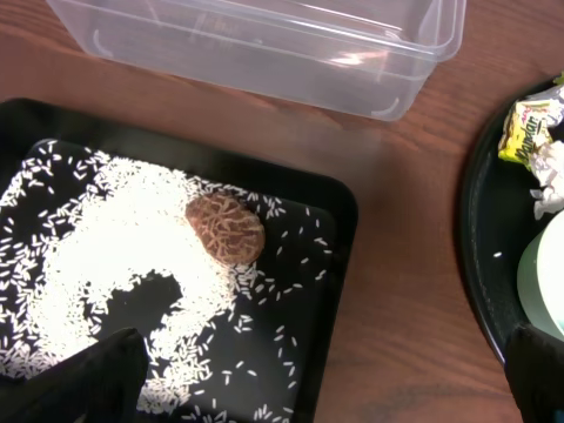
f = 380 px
Query: Were the photo reflected across its vertical midline, where would the shallow black rectangular tray at 17,122 end up, left or right?
Result: right
Query: From the camera's perspective, should a hand pushing the yellow wrapper sideways away from the gripper start on its right or left side?
Result: left
Query: If the camera were rotated 180 degrees about its viewing axis, would the yellow wrapper appear to the right of the gripper?
Result: no
